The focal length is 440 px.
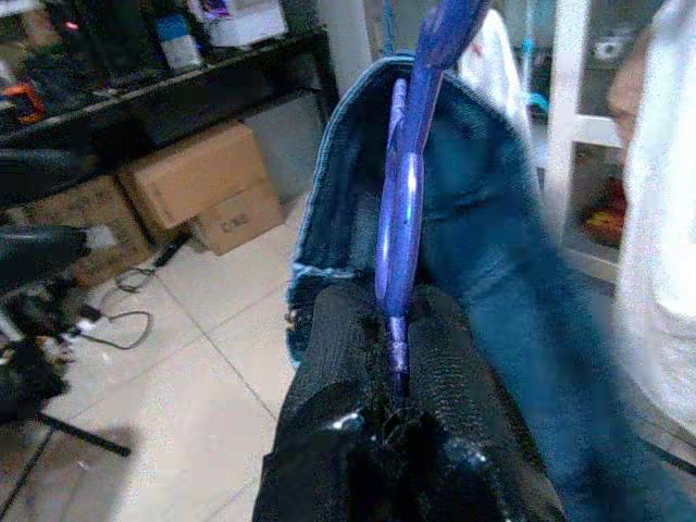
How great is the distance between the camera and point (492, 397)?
0.063 metres

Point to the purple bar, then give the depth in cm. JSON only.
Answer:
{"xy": [404, 206], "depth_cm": 8.1}

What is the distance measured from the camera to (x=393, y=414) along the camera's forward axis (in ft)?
0.202

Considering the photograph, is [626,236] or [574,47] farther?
[574,47]

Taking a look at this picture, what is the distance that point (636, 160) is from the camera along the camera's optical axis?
551 mm

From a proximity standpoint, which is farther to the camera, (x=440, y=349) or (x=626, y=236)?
(x=626, y=236)

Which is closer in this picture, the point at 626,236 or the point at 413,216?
the point at 413,216

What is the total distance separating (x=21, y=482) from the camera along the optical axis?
85.6cm

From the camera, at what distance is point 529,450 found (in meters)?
0.059

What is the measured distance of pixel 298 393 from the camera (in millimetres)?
65

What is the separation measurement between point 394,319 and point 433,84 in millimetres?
43

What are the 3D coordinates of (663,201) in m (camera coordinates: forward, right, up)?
(0.511, 0.374, 0.064)

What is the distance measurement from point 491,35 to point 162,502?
39.03 inches

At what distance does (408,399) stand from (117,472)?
1098mm

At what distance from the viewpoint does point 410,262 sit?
82mm

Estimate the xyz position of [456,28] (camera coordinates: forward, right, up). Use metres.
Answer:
(0.068, 0.017, 0.036)

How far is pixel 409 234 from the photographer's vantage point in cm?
8.2
